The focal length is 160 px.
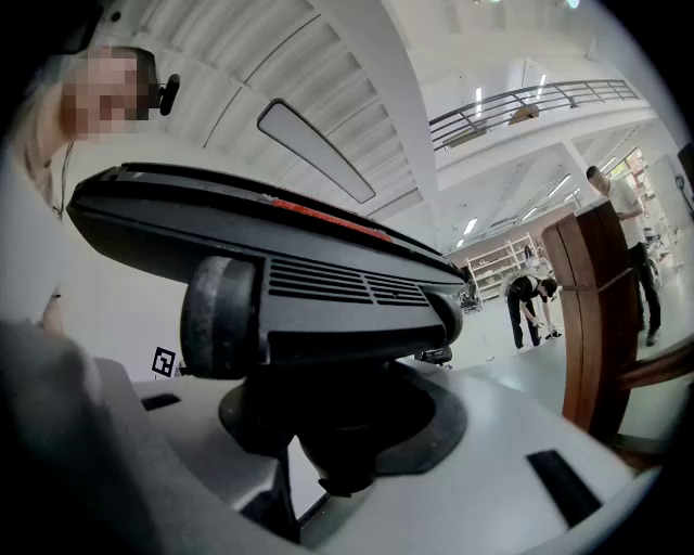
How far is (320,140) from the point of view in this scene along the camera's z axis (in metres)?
0.801

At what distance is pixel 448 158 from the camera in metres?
1.553

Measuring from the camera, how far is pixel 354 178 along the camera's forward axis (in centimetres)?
117.7

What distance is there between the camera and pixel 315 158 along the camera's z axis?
0.917m

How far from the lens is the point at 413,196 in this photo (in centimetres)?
199.1

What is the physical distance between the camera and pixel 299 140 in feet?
2.489

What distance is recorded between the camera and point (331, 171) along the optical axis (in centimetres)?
106.2

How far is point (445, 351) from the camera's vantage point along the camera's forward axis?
198.9 cm

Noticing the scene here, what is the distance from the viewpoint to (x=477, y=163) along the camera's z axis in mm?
1477
